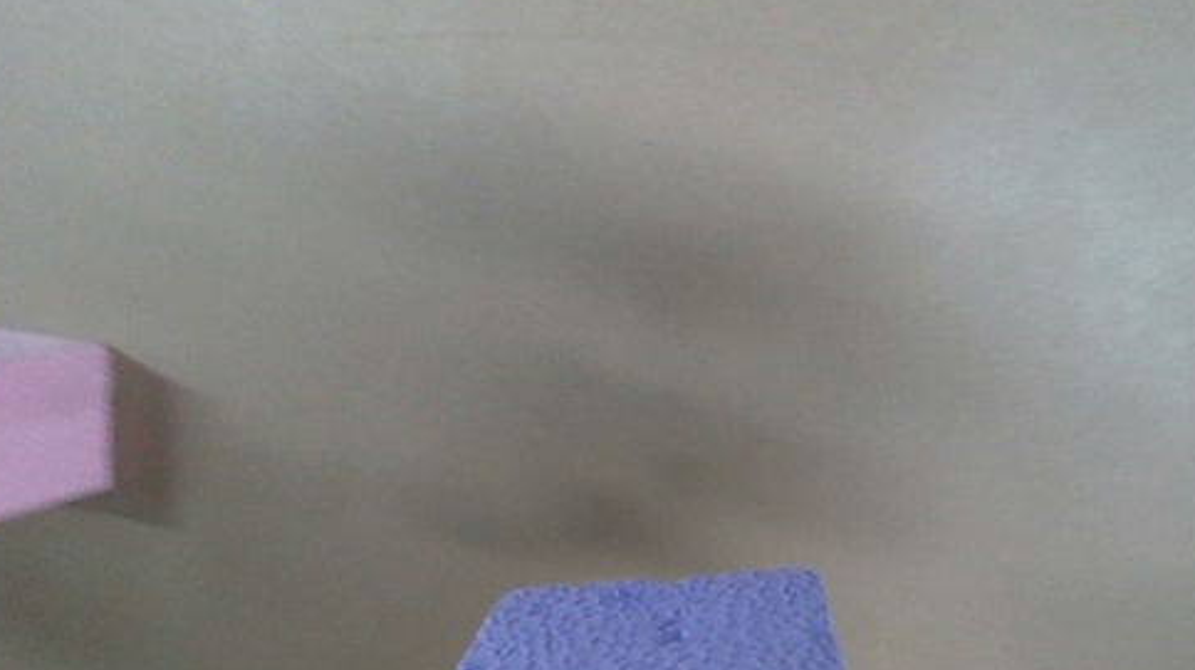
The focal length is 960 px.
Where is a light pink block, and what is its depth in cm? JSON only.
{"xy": [16, 399], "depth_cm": 34.5}
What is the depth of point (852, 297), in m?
0.321
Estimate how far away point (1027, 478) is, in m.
0.320
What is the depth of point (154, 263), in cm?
37.2
